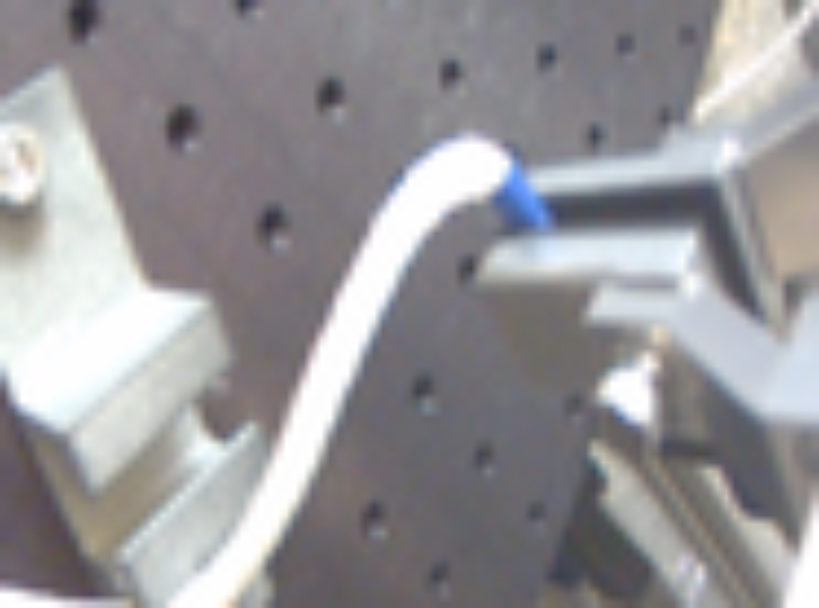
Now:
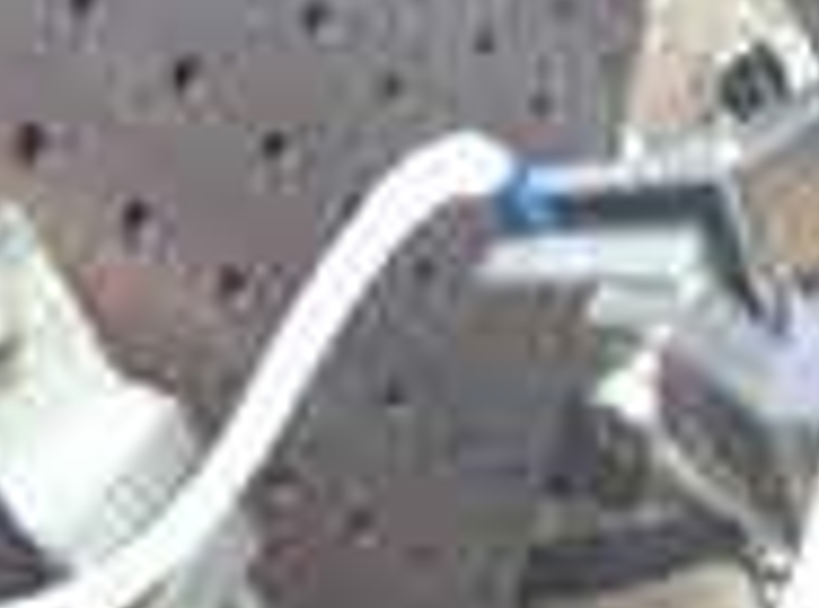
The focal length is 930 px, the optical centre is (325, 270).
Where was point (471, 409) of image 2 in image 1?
[498, 426]
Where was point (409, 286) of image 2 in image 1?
[451, 281]
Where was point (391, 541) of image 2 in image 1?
[405, 543]
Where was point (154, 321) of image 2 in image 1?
[188, 238]
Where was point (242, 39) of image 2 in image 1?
out of view
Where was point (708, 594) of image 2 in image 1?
out of view
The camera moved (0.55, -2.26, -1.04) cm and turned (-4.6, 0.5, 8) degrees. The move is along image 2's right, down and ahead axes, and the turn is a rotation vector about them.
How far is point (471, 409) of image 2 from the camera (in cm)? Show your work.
Same point in image 1: (498, 426)
Lens distortion: too large to triangulate
Depth by eye ≈ 23.8 cm
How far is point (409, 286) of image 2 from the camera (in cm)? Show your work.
Same point in image 1: (451, 281)
Lens distortion: small
Without the rotation = (451, 281) rotated by (4.6, -0.5, -8) degrees = (438, 189)
Parallax in y = 189 − 286 = -97 px
Pixels from centre = 189 − 270 = -81 px
Depth = (focal length × move down − pixels from centre × move ahead) ÷ parallax = (930 × (-2.26) − (-81) × (-1.04)) ÷ (-97) = (-2101.8 − 84.24) ÷ (-97) = -2186.04 ÷ (-97) = 22.5 cm
